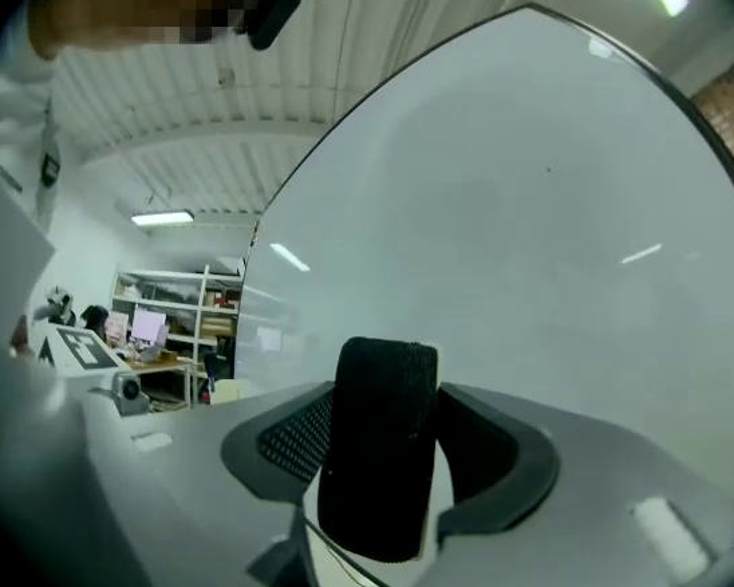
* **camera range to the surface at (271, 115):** 1386 mm.
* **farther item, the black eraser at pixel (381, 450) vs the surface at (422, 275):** The surface at (422, 275).
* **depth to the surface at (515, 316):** 127 mm.
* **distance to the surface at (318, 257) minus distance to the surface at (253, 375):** -174 mm.
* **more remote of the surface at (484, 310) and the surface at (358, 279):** The surface at (358, 279).
